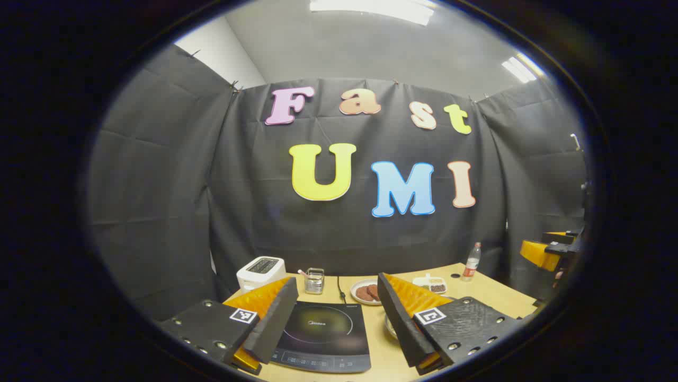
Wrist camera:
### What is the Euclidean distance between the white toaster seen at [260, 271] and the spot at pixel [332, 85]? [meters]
1.239 m.

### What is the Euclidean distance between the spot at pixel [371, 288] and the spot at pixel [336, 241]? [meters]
0.333 m.

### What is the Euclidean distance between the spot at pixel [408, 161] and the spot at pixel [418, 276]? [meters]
0.745 m.

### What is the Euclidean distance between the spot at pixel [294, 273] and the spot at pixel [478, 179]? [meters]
1.414 m.

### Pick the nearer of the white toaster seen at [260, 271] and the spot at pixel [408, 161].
The white toaster seen at [260, 271].

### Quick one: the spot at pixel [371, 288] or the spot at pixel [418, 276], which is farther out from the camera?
The spot at pixel [418, 276].

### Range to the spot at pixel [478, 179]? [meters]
0.919 m.

